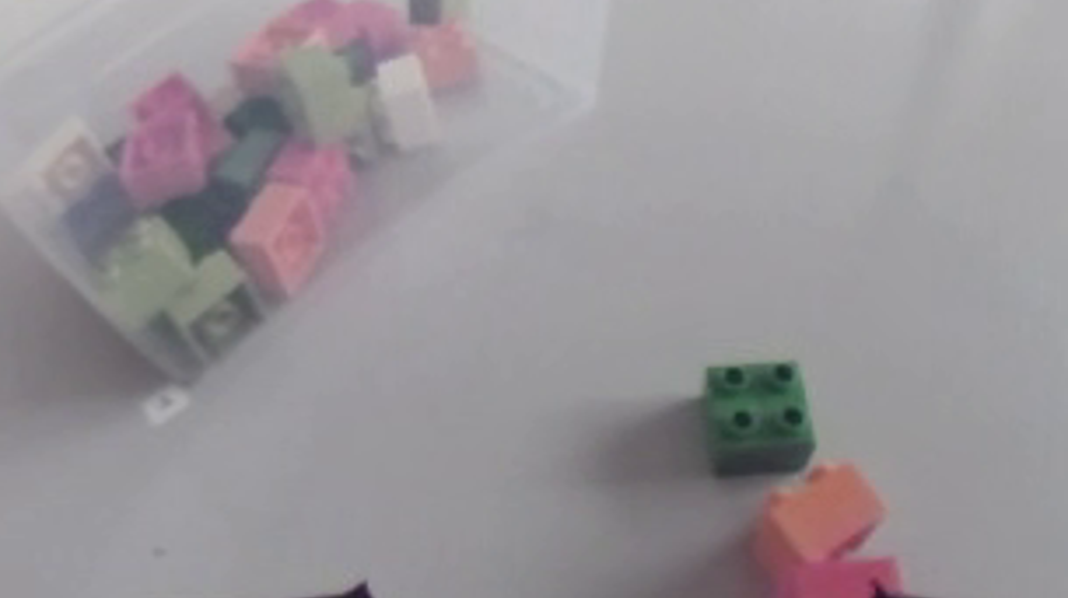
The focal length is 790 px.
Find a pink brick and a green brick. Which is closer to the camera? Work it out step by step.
Pink brick: at (828, 589), depth ≈ 20.7 cm
Green brick: at (758, 393), depth ≈ 25.1 cm
Compare the depths: 20.7 < 25.1
Closer: pink brick
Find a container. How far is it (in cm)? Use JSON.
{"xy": [218, 33], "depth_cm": 18.2}
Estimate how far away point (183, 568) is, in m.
0.24
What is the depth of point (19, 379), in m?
0.28
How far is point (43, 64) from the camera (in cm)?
14.2
